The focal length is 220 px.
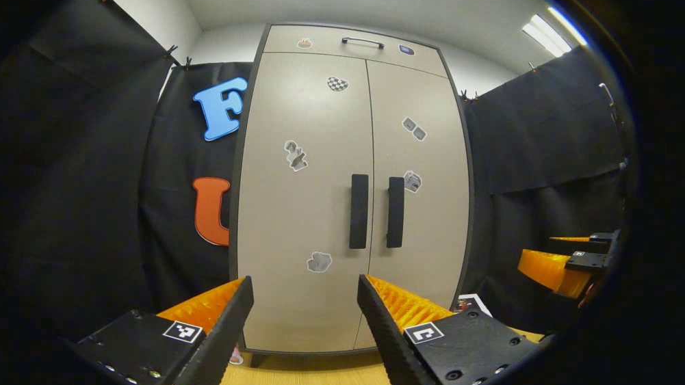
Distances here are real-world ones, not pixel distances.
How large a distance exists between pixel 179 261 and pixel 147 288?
0.205m

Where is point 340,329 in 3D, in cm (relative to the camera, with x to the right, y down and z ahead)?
(0.7, 31.9, 36.8)

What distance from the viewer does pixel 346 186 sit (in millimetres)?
383

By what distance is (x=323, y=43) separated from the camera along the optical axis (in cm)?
40.0

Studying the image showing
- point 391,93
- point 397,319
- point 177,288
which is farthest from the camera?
point 177,288

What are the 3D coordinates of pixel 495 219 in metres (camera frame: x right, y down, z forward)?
(0.834, 0.169, 0.970)

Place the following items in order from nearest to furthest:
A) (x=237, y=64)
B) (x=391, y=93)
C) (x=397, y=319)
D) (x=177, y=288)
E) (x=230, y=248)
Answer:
(x=397, y=319), (x=230, y=248), (x=391, y=93), (x=177, y=288), (x=237, y=64)

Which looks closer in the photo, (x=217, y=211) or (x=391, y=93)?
(x=391, y=93)

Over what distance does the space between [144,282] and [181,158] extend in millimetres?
580

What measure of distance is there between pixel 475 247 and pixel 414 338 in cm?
111.3

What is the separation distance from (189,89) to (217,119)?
0.260 meters

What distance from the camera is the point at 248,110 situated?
35.1 cm

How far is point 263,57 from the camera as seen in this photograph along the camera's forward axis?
366mm

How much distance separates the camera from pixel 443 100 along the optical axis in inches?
17.76

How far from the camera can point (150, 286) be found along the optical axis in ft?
1.706

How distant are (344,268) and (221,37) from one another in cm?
195.5

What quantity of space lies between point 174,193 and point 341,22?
1.857 m

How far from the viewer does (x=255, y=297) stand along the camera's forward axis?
0.336 m

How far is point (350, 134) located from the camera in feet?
1.284

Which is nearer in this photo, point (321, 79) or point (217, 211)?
point (321, 79)

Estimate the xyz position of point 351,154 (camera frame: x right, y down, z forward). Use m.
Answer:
(0.017, -0.077, 0.389)

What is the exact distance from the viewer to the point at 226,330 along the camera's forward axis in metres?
0.075
